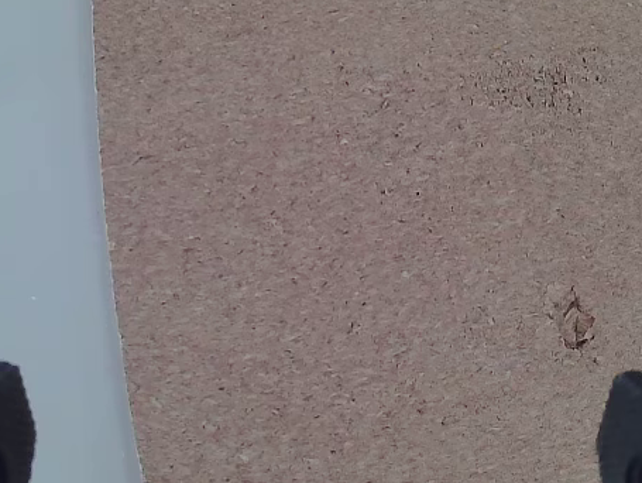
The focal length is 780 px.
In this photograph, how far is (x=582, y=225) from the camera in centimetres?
21.0

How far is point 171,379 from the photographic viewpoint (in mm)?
192

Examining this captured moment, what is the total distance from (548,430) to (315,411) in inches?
2.49

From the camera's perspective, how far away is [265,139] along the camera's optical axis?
0.680 ft

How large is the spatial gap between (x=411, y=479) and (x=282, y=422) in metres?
0.036

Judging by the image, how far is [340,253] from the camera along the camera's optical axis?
0.202 meters

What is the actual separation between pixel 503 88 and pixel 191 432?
0.423 ft

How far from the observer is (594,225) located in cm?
21.1

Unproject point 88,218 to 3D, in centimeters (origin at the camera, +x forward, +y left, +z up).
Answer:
(20.0, 6.2, 0.6)

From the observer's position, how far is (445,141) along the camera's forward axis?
8.33 inches

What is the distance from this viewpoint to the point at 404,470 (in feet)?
0.628

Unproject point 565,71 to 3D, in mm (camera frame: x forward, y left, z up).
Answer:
(221, -74, 51)

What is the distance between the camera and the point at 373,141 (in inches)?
8.25

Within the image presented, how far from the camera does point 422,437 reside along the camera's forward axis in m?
0.194

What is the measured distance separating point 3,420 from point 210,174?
12.6 centimetres

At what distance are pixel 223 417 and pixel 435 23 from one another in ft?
0.413

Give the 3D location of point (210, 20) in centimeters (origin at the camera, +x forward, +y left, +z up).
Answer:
(21.3, 3.1, 6.3)
